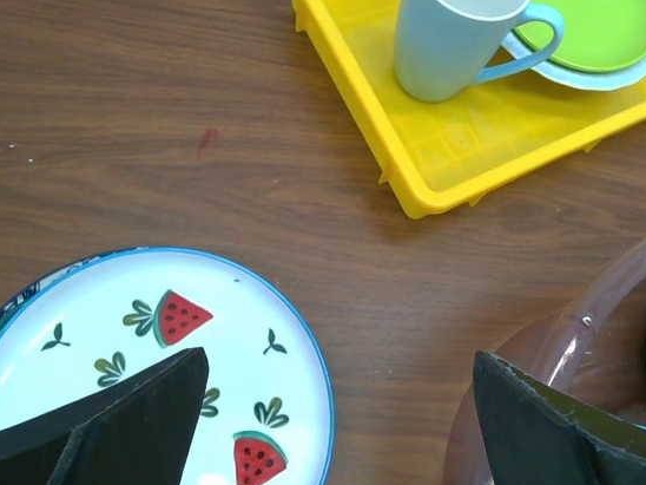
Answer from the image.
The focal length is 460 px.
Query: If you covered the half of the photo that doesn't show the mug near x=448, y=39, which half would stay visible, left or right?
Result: right
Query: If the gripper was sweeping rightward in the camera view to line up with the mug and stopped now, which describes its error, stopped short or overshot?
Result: stopped short
